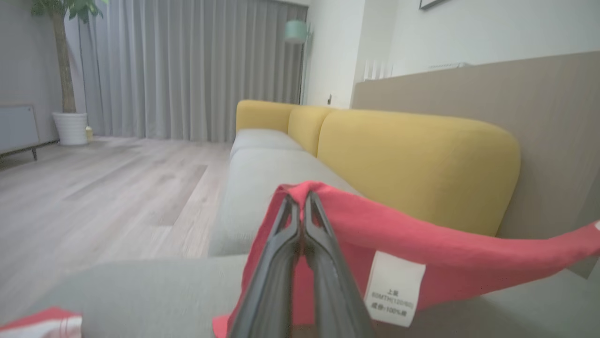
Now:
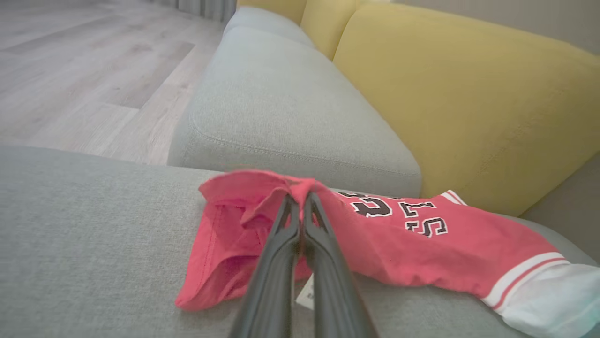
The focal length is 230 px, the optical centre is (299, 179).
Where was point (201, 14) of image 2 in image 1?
[209, 140]
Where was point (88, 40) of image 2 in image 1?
[126, 179]
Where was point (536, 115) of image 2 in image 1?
[450, 169]
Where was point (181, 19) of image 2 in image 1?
[194, 147]
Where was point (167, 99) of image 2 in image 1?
[192, 213]
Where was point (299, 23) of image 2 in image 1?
[287, 133]
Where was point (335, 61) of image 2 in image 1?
[318, 157]
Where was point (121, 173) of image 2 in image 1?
[197, 262]
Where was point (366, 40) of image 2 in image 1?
[336, 138]
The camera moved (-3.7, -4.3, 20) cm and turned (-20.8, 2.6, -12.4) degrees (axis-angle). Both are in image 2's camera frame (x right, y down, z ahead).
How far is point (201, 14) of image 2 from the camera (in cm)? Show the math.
Match in image 1: (209, 140)
Lens distortion: small
Without the rotation = (209, 140) rotated by (20.8, -2.6, 12.4) degrees = (203, 18)
Disparity in y = 18 - 14 = 4 px, too small to triangulate
Estimated depth ~ 283.0 cm
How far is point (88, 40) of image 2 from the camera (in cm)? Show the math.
Match in image 1: (126, 179)
Lens distortion: too large to triangulate
Estimated depth ~ 130.0 cm
